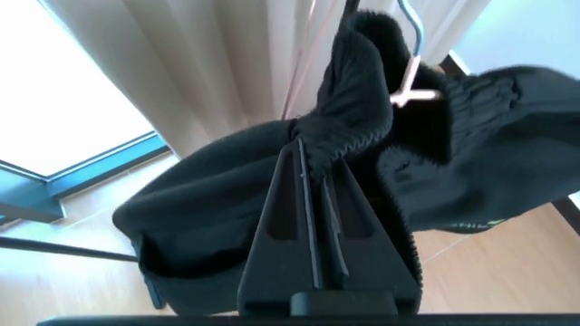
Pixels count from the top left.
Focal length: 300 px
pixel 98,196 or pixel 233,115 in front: pixel 233,115
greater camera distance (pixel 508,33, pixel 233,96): pixel 508,33
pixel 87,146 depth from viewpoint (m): 1.3
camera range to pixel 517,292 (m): 1.2
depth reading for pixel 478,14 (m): 1.3
